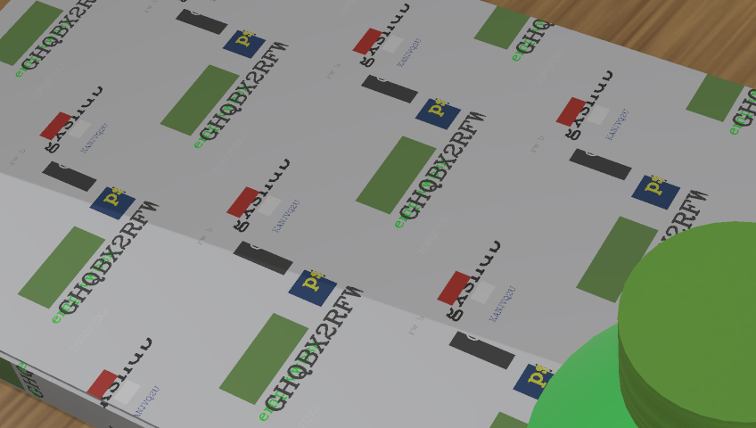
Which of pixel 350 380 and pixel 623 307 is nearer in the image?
pixel 623 307

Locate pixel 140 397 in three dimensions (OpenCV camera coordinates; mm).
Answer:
(-49, 38, 340)

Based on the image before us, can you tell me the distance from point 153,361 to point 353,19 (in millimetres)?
104

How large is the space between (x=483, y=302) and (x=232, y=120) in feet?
0.264

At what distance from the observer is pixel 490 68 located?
38.5 cm

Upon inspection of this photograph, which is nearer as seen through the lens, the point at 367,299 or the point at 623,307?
the point at 623,307

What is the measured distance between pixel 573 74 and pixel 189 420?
4.75 inches

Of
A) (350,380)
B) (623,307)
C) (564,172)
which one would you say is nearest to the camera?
(623,307)

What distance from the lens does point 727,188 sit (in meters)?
0.354

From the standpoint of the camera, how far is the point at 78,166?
38.2 cm

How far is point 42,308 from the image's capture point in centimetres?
35.8

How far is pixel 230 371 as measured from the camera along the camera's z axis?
1.120 ft

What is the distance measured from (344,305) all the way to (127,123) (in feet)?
0.254

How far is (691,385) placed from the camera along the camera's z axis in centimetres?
19.8

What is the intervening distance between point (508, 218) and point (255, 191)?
0.058 metres

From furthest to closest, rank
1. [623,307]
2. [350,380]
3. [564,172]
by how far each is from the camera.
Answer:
[564,172], [350,380], [623,307]

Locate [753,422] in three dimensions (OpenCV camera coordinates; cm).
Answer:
(4.4, 2.5, 19.4)

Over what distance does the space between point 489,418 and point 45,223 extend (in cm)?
11.5

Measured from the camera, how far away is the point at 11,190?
38.0cm

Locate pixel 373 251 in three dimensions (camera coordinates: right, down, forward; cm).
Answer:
(-0.1, 0.8, 35.6)

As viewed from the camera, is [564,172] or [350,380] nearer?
[350,380]

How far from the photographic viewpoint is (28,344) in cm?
35.2

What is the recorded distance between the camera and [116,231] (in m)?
0.369
